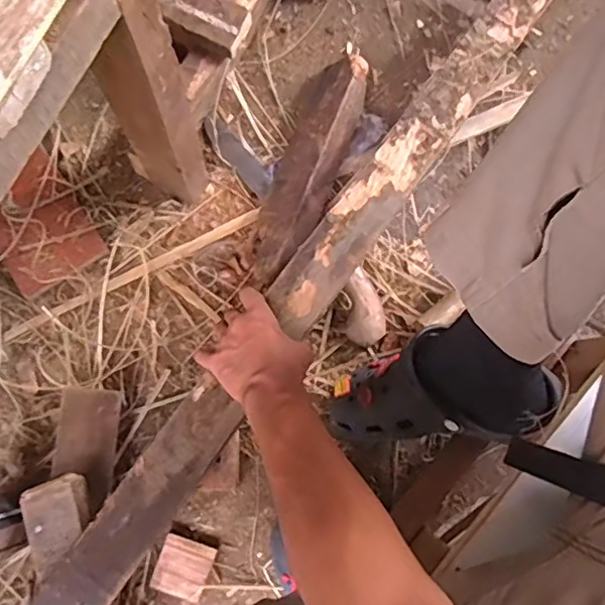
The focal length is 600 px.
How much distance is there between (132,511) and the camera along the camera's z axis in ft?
1.818

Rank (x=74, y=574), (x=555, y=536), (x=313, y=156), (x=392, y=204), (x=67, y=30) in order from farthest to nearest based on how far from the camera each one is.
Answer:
(x=313, y=156) → (x=392, y=204) → (x=74, y=574) → (x=555, y=536) → (x=67, y=30)

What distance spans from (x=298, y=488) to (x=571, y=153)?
292mm

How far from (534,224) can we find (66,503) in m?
0.499

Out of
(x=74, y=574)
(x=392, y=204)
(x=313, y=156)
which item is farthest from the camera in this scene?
(x=313, y=156)

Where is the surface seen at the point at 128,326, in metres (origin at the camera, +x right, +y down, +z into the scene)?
(-0.213, 0.029, 0.727)

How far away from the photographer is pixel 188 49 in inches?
28.38

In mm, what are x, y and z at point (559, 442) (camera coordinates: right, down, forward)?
(213, 116, 494)

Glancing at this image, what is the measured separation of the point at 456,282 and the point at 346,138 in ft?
0.995

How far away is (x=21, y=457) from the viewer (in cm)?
69.1

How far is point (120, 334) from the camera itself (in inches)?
28.55

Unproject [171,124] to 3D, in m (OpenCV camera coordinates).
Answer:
(-0.119, -0.163, 0.544)

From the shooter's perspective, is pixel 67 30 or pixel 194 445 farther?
pixel 194 445

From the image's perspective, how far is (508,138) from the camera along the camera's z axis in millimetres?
456

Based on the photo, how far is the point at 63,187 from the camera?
726 millimetres

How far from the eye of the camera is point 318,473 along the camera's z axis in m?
0.402

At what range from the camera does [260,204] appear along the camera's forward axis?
76.0 centimetres

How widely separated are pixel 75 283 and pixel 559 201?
55.6 centimetres

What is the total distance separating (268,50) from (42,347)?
479mm

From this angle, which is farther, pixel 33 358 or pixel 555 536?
pixel 33 358

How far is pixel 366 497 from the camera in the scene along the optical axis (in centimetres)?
39.1

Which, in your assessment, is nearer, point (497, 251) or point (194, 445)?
point (497, 251)

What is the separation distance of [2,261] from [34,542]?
1.096ft
